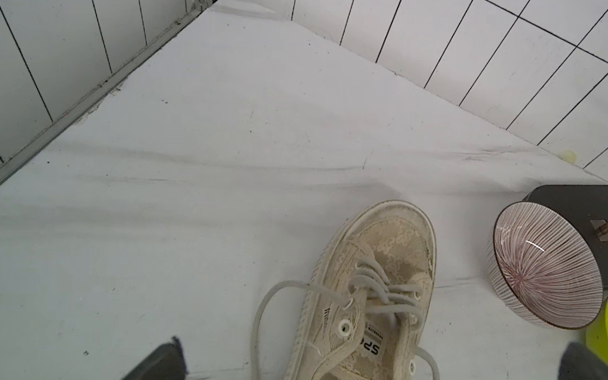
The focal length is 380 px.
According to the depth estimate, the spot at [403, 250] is 12.6 in from the camera.
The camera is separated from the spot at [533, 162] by 18.4 in.
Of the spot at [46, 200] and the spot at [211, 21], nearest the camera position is the spot at [46, 200].
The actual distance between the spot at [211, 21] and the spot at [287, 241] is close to 11.3 in.
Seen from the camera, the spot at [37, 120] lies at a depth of 15.5 in.
